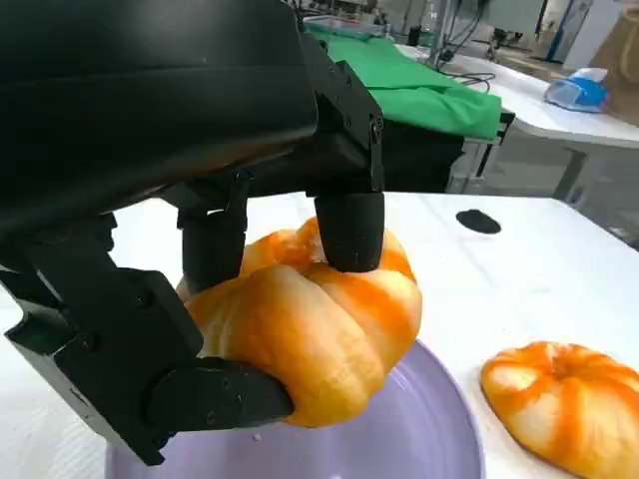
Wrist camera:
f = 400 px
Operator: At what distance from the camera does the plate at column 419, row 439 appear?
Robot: ~237 millimeters
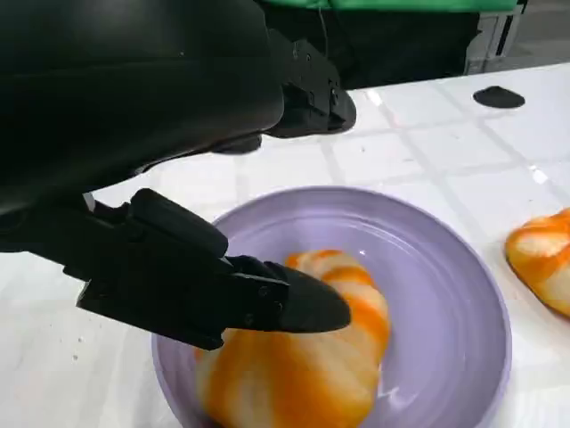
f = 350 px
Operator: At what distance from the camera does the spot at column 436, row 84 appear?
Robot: ~480 millimeters
